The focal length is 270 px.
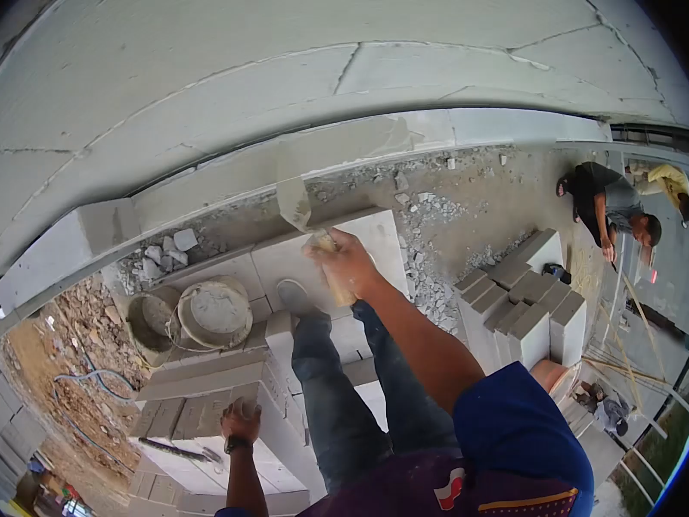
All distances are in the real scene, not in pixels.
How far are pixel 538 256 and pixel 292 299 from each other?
1.451 m

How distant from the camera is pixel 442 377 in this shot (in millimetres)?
361

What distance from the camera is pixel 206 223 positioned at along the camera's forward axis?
1.093 meters

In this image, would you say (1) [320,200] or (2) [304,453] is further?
(1) [320,200]

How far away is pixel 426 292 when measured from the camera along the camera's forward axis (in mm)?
1374

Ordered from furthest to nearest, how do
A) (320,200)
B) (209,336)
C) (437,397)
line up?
(320,200) > (209,336) > (437,397)

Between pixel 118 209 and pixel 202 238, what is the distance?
0.693 metres

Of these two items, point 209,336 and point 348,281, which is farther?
point 209,336

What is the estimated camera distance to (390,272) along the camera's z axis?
1095mm

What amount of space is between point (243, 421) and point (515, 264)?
154.2cm

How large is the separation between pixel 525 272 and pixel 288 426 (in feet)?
4.582

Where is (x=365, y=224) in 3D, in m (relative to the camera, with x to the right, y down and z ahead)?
(0.086, -0.139, 1.075)

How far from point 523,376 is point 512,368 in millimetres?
25

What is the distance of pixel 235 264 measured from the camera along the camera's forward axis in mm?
1017

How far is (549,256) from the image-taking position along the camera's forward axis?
128.3 centimetres

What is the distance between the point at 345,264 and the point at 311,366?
0.464 metres

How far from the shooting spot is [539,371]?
936 mm

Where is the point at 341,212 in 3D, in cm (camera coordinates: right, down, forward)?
(-1.1, -21.5, 123.9)

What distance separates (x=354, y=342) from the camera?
1.173 metres

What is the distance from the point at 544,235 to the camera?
1.384 metres

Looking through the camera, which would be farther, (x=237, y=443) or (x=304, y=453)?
(x=304, y=453)

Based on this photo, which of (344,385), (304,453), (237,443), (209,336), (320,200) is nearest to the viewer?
(237,443)

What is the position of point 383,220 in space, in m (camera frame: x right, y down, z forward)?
(0.159, -0.157, 1.074)
